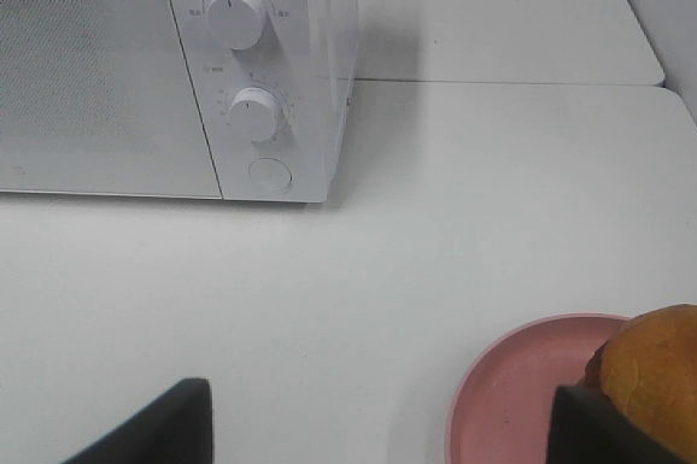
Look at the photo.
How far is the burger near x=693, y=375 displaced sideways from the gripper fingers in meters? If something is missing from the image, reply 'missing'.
right by 0.147 m
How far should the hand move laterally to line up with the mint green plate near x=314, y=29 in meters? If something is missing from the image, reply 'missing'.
missing
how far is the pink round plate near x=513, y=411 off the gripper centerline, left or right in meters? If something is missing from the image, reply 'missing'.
right by 0.088 m
